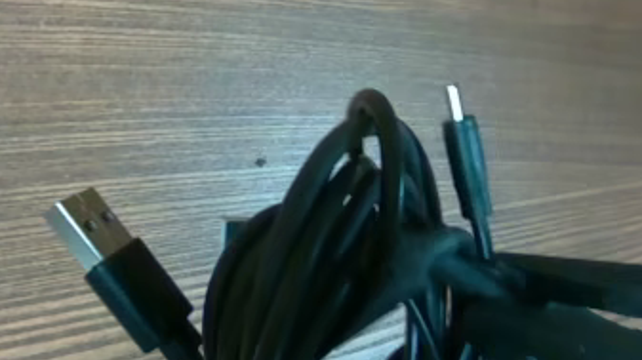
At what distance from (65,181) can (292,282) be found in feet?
0.587

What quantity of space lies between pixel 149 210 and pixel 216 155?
1.65 inches

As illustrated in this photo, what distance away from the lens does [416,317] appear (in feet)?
0.387

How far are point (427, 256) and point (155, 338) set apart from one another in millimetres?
51

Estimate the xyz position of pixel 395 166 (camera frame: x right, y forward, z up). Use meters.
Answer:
(0.012, 0.106, 0.002)

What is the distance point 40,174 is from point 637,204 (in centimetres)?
45.3

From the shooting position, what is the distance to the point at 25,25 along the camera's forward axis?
0.775ft

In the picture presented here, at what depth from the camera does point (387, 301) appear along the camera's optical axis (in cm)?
10.6

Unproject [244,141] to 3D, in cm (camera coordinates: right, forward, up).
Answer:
(-3.7, 29.6, 1.8)

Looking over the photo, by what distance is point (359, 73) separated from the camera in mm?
342

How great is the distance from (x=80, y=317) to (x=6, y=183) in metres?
0.062

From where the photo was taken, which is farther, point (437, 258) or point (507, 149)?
point (507, 149)

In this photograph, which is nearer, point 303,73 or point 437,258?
point 437,258

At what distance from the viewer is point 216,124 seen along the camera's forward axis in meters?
0.287

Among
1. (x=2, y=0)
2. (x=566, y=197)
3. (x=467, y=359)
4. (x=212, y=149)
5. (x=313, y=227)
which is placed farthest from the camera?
(x=566, y=197)

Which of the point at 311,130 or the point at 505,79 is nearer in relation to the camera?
the point at 311,130

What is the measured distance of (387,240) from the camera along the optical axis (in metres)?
0.105

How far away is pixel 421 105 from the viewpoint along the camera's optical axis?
370 millimetres

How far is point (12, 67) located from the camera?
0.233 m

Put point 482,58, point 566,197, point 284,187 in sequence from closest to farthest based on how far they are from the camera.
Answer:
point 284,187, point 482,58, point 566,197

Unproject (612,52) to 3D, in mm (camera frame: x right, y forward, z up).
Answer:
(219, 497, 96)

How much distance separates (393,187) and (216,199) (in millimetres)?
190

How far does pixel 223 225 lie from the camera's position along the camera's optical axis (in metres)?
0.287
